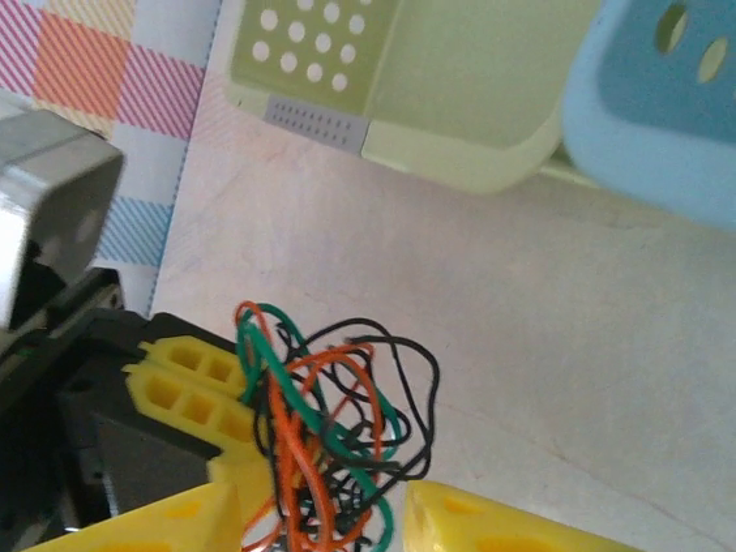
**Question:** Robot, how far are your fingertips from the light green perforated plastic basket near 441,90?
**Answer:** 8.4in

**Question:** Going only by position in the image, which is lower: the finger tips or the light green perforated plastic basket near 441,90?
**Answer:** the finger tips

